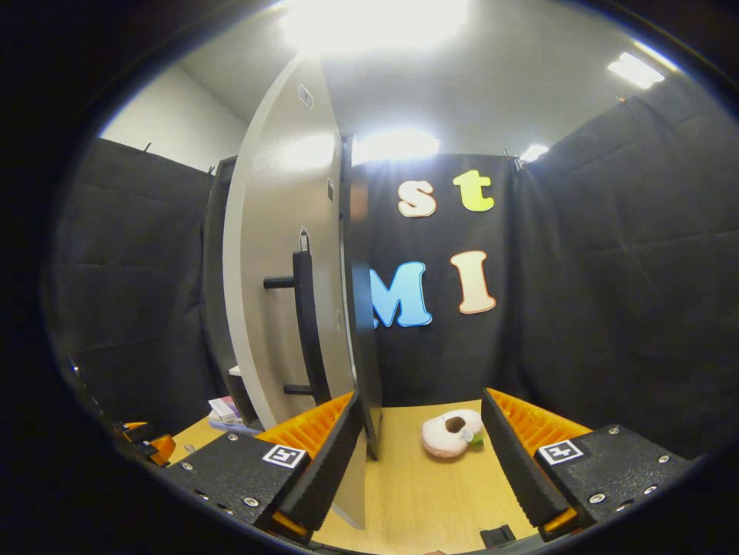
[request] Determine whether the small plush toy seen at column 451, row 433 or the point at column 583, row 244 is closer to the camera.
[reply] the small plush toy seen at column 451, row 433
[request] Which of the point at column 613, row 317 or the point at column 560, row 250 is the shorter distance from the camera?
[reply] the point at column 613, row 317
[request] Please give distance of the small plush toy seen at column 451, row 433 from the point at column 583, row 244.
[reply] 819 mm
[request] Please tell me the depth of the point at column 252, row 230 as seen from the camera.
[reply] 167 mm
